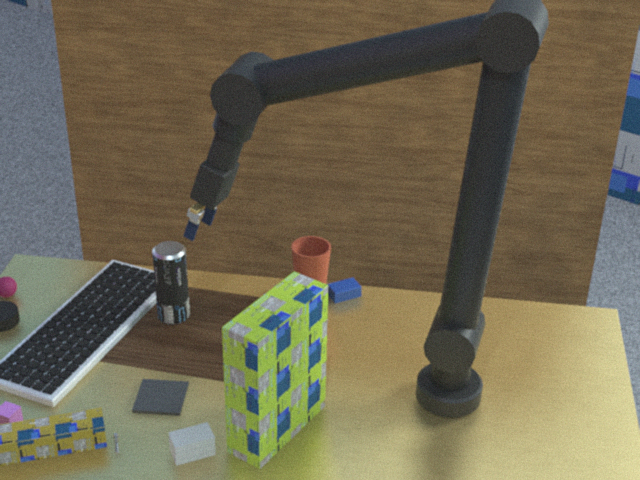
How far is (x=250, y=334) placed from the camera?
51.74 inches

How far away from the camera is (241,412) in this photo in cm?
138.4

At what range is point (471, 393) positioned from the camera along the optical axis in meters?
1.506

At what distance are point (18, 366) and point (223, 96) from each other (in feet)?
1.782

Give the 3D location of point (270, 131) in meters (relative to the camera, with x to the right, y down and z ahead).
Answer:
(-0.098, -0.215, 2.040)

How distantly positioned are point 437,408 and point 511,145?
42.5cm

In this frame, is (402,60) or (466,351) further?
(466,351)

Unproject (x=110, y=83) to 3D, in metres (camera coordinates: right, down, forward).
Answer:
(-0.413, -0.309, 2.032)

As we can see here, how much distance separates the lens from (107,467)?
55.69 inches

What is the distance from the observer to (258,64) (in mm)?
1377

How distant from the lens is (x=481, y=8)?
1.852 meters

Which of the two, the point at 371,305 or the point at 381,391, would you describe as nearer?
the point at 381,391

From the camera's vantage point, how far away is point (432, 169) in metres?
2.036

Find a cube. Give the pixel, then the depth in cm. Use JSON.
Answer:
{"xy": [10, 413], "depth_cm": 146.4}

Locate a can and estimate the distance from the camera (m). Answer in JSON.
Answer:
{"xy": [171, 282], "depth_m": 1.642}

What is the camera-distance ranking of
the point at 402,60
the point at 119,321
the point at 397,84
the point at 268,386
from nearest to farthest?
the point at 402,60 < the point at 268,386 < the point at 119,321 < the point at 397,84

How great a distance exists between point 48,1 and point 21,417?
447.6cm

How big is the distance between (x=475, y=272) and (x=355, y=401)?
0.291 meters

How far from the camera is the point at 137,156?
2111mm
